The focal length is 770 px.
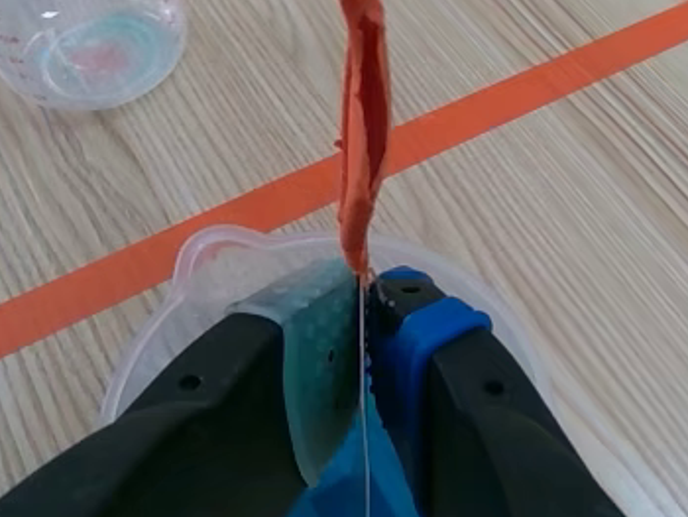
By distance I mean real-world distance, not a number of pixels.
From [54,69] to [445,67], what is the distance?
15.1cm

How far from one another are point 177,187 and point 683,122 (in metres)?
0.204

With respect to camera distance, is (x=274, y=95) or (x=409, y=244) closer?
(x=409, y=244)

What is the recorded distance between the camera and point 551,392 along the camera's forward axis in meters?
0.249

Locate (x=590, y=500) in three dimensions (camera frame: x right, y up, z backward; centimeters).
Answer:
(2.3, -2.2, -6.8)

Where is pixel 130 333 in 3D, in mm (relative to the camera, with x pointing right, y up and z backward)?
(-72, -26, -271)

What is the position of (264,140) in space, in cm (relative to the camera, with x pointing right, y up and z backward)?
(-3.0, 4.6, -31.1)

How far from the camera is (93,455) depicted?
7.8cm

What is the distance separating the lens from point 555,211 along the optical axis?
0.938 feet

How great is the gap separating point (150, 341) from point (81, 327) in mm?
25

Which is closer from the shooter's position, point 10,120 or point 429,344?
point 429,344

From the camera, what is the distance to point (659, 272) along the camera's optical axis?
269 mm

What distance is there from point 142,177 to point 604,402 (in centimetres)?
18.9

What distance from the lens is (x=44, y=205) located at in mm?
300

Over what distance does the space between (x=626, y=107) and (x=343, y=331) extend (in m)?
0.234

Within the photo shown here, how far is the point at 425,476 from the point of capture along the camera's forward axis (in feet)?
0.341

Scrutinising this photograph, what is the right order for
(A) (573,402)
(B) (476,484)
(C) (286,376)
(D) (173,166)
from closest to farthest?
(B) (476,484)
(C) (286,376)
(A) (573,402)
(D) (173,166)

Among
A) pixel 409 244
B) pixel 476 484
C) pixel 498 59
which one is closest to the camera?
pixel 476 484

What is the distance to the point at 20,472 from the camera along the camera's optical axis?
0.815 feet

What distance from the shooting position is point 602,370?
0.252m

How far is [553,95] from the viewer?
316mm

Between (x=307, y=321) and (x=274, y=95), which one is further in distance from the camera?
(x=274, y=95)
